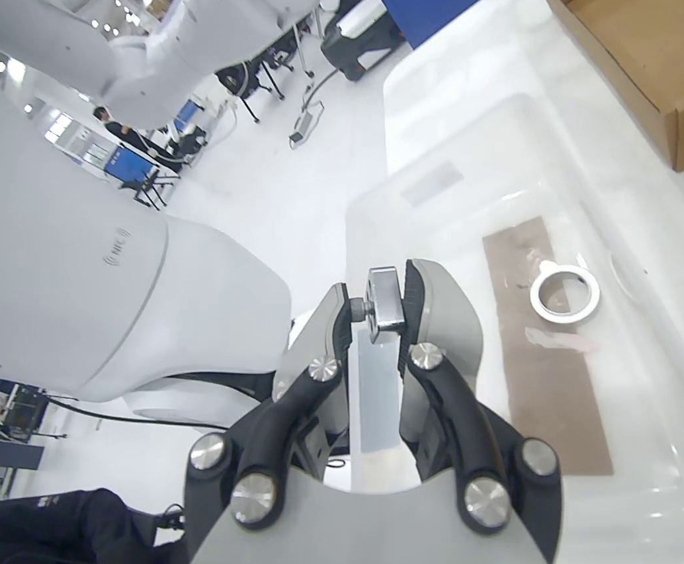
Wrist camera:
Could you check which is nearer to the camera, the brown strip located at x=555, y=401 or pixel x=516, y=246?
brown strip located at x=555, y=401

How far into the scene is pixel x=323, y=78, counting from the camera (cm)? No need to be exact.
275

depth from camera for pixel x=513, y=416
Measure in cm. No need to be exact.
24

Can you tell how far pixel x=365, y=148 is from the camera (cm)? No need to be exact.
193

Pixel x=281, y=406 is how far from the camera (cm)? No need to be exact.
8

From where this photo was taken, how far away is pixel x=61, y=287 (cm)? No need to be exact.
26

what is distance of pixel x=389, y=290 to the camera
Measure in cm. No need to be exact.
12

